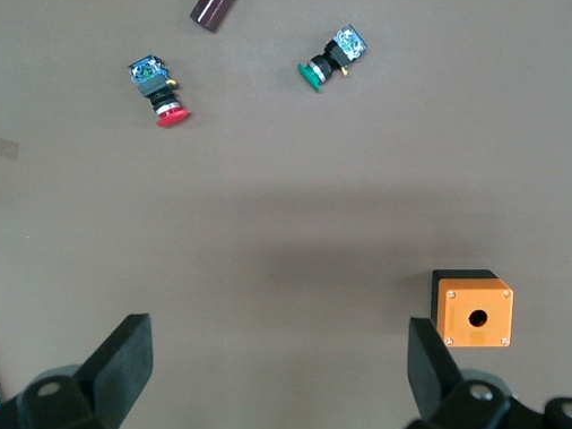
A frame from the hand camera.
Suppose the red button at [159, 89] and the green-capped button at [331, 60] swapped positions. From the camera's view, which side of the red button at [159, 89] would the green-capped button at [331, 60] sit on, left or right?
left
Fill the blank with left or right so the sentence is incorrect for the camera view: 'The gripper is not to the ___ of the red button at [159, 89].'
right
